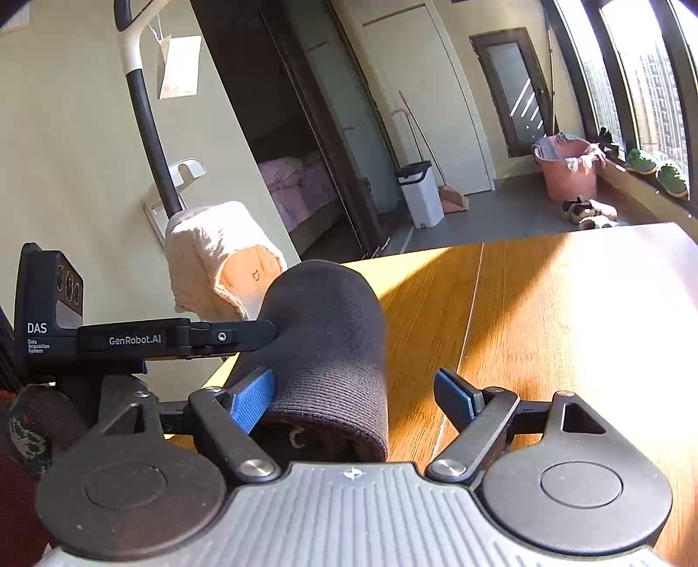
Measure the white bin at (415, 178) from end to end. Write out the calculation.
True span ≈ 41.4 cm
Opposite edges: (412, 163), (428, 227)
Span in the image = √((428 - 412)² + (227 - 163)²) = 66 px
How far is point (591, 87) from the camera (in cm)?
144.6
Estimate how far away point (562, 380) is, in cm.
16.7
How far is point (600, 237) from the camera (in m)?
0.28
